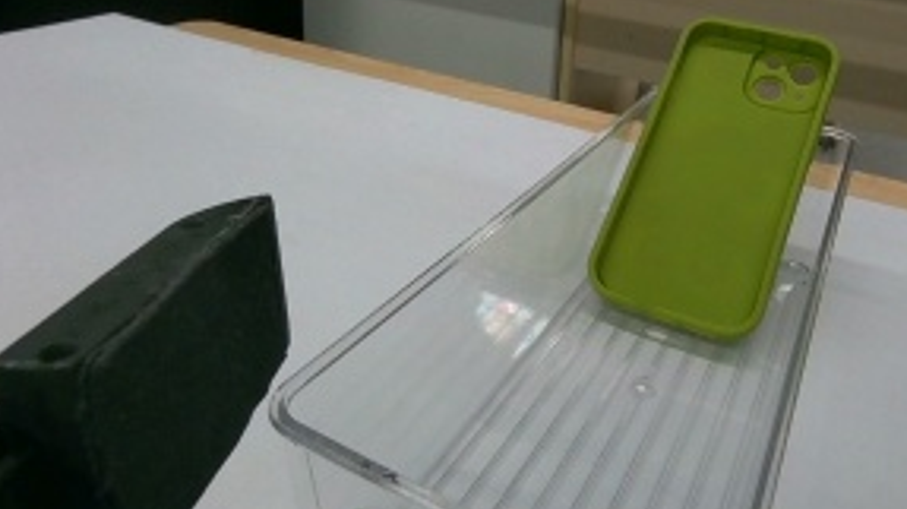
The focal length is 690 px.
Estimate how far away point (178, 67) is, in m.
0.548
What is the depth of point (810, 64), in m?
0.329
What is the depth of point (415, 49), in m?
1.781
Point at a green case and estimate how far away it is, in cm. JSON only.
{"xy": [687, 248], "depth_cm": 29.6}
